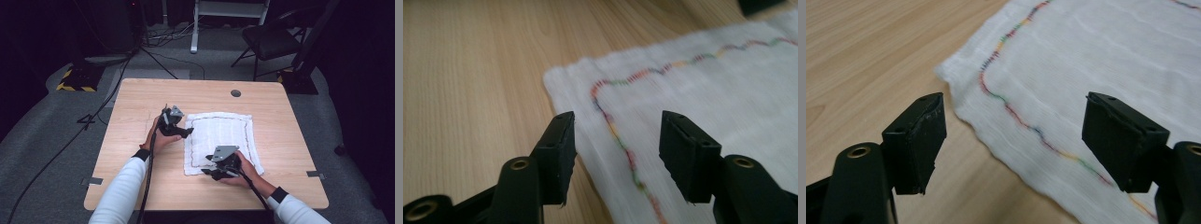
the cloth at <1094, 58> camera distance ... 0.18 metres
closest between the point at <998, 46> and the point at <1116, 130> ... The point at <1116, 130>
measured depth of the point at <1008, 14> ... 0.21 metres
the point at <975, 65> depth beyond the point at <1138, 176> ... 0.10 metres
